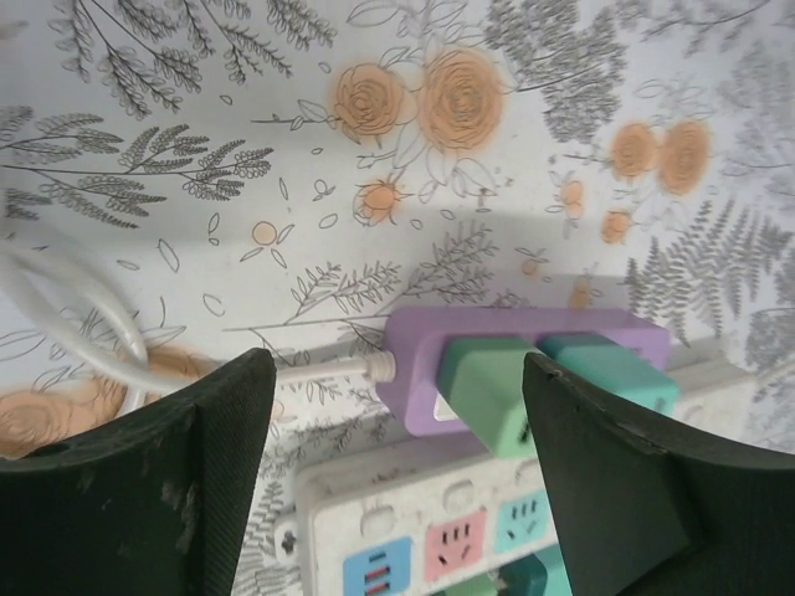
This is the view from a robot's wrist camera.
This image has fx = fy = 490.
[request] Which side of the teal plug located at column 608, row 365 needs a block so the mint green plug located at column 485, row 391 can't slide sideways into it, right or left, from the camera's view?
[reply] left
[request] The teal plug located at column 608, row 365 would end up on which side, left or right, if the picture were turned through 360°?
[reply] right
